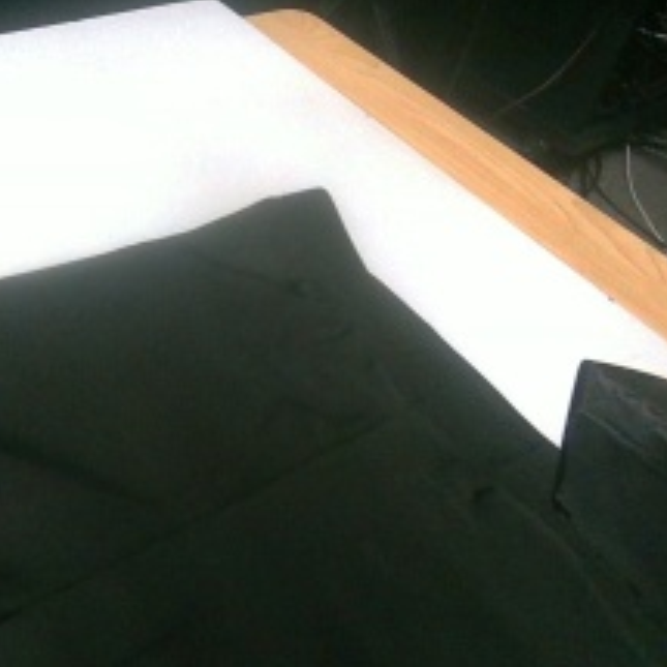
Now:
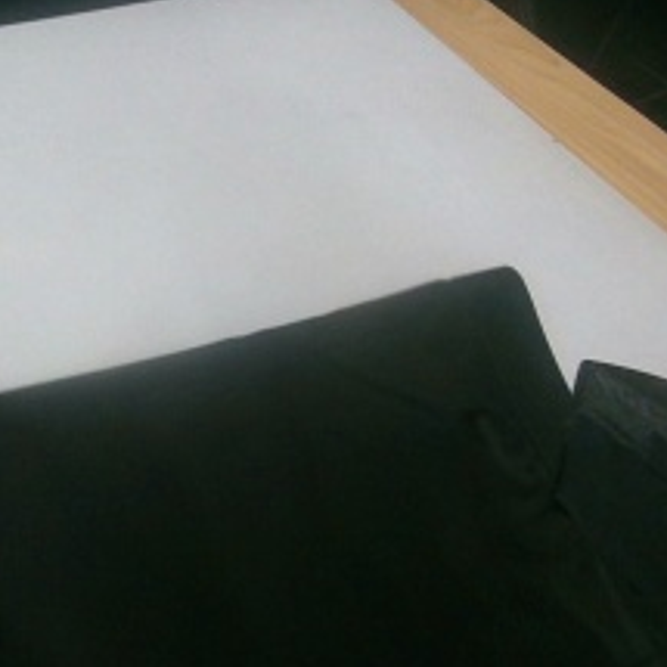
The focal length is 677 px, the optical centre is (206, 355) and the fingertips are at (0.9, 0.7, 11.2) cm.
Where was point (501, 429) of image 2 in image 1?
[317, 289]
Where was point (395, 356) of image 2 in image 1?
[242, 249]
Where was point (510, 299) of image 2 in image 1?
[323, 209]
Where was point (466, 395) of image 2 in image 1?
[293, 271]
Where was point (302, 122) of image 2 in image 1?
[172, 106]
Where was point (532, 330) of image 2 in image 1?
[337, 227]
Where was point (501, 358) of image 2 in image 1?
[316, 246]
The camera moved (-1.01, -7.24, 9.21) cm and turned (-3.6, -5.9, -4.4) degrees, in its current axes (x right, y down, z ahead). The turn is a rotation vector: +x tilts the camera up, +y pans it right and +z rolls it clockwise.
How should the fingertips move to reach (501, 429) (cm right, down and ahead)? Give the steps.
In image 1: (317, 289)
Lens distortion: small
With the camera's turn undone = (317, 289) rotated by (3.6, 5.9, 4.4) degrees = (398, 255)
Disparity in y = 255 - 429 = -174 px
Pixels from centre = 255 - 355 = -100 px
Depth = (focal length · move down - pixels from centre · move ahead) / disparity = (677 · (-7.24) - (-100) · 9.21) / (-174) = (-4901.48 - (-921)) / (-174) = -3980.48 / (-174) = 22.9 cm
Right of the camera = (x - centre x) · depth / focal length = (501 - 206) · 22.9 / 677 = 10.0 cm
Down from the camera = (y - centre y) · depth / focal length = (429 - 355) · 22.9 / 677 = 2.5 cm
From the fingertips = (right, down, depth) - fingertips = (10.0, 2.5, 22.9) - (0.9, 0.7, 11.2) = (9.1, 1.8, 11.7) cm
Between the fingers? no
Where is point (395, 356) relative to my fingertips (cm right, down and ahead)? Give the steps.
In image 1: (242, 249)
Lens distortion: small
With the camera's turn undone = (242, 249) rotated by (3.6, 5.9, 4.4) degrees = (323, 209)
Disparity in y = 209 - 356 = -147 px
Pixels from centre = 209 - 355 = -146 px
Depth = (focal length · move down - pixels from centre · move ahead) / disparity = (677 · (-7.24) - (-146) · 9.21) / (-147) = (-4901.48 - (-1344.66)) / (-147) = -3556.82 / (-147) = 24.2 cm
Right of the camera = (x - centre x) · depth / focal length = (395 - 206) · 24.2 / 677 = 6.8 cm
Down from the camera = (y - centre y) · depth / focal length = (356 - 355) · 24.2 / 677 = 0.0 cm
From the fingertips = (right, down, depth) - fingertips = (6.8, 0.0, 24.2) - (0.9, 0.7, 11.2) = (5.9, -0.7, 13.0) cm
Between the fingers? no
